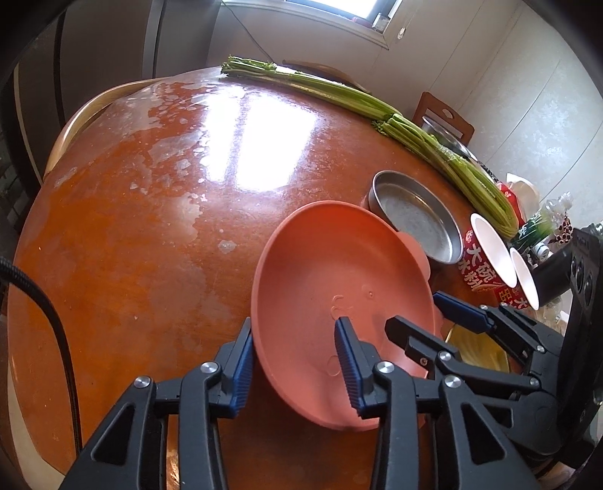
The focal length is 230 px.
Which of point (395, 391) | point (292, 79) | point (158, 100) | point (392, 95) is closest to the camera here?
point (395, 391)

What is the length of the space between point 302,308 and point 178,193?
0.448 ft

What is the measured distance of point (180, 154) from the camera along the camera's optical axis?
0.630 feet

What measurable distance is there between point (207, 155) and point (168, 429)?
23.2 centimetres

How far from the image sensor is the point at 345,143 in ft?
1.02

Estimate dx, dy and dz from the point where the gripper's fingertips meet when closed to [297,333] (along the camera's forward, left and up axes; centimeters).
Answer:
(0.6, 0.1, -0.8)

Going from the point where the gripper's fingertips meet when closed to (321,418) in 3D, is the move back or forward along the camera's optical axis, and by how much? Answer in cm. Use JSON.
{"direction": "back", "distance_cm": 3.4}

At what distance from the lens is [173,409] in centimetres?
6.3

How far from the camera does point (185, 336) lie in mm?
119

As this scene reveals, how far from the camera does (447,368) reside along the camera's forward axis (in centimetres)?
8.6

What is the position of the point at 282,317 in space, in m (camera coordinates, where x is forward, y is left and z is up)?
(0.135, 0.010, -0.032)

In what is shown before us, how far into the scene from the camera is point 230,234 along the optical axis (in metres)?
0.16

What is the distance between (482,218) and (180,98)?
0.48 m

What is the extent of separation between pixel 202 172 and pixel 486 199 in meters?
0.51

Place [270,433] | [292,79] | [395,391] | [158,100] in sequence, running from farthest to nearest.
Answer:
[292,79], [158,100], [270,433], [395,391]

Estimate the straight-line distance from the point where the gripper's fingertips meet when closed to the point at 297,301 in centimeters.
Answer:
2.0

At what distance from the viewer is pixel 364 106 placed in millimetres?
409

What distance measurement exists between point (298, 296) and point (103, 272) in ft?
0.45

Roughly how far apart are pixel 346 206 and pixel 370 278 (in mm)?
59

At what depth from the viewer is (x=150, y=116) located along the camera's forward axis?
214mm

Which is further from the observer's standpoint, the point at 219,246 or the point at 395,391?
the point at 219,246

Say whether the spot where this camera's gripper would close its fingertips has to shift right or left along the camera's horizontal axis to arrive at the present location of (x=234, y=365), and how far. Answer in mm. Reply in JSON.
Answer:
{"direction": "left", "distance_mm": 25}

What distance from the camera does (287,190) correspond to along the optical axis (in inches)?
8.27

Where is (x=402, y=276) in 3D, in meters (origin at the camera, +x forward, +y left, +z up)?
(0.175, -0.083, -0.011)

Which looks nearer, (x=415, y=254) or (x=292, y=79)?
(x=415, y=254)

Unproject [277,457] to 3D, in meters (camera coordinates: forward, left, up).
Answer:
(0.098, 0.012, -0.111)

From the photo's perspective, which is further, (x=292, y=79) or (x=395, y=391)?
(x=292, y=79)
